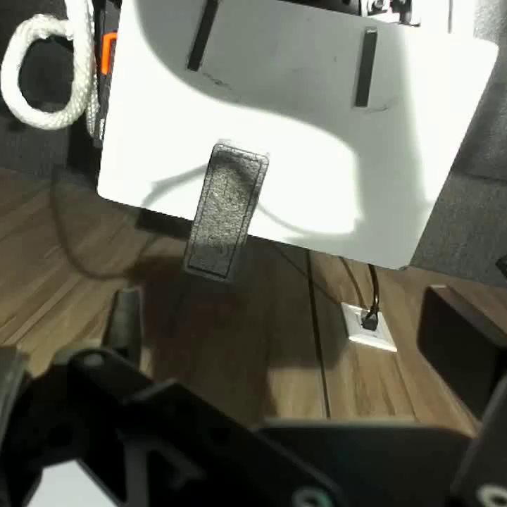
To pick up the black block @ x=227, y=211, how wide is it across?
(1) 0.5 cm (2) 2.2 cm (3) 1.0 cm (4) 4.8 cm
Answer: (4)
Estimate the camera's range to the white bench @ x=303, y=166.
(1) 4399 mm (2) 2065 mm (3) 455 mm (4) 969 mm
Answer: (3)
